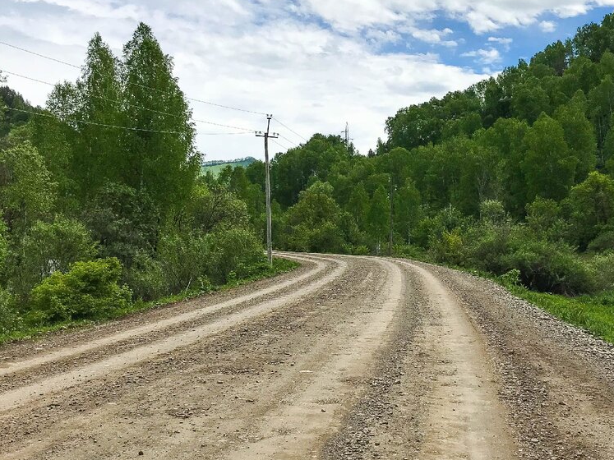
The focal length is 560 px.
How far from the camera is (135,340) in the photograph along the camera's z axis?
13.6 meters

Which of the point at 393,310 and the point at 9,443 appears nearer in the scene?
the point at 9,443

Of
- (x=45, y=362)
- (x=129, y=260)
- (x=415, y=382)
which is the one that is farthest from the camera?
(x=129, y=260)

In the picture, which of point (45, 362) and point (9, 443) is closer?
point (9, 443)

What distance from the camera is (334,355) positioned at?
11.6m

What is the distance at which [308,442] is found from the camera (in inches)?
267

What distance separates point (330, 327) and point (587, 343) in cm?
650

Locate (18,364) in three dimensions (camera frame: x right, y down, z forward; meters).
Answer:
(-5.42, 2.55, 11.51)

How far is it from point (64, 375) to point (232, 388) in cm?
318

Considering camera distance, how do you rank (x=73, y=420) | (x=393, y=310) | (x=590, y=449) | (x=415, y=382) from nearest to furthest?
(x=590, y=449) < (x=73, y=420) < (x=415, y=382) < (x=393, y=310)

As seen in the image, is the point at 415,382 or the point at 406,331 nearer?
the point at 415,382

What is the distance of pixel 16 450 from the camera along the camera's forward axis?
6.77 meters

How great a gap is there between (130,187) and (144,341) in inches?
739

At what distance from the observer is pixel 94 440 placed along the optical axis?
701 cm

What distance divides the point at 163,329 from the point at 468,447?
10096mm

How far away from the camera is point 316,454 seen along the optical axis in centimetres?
641

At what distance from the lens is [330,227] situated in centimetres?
7034

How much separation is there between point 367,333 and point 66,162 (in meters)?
28.1

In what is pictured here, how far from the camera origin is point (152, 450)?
21.8ft

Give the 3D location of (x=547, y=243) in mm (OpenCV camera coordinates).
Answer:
(16307, 938, 36691)

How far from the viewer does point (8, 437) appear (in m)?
7.24

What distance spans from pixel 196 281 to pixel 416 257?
36.4m

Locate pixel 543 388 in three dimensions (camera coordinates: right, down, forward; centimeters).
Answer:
(394, 265, 903)
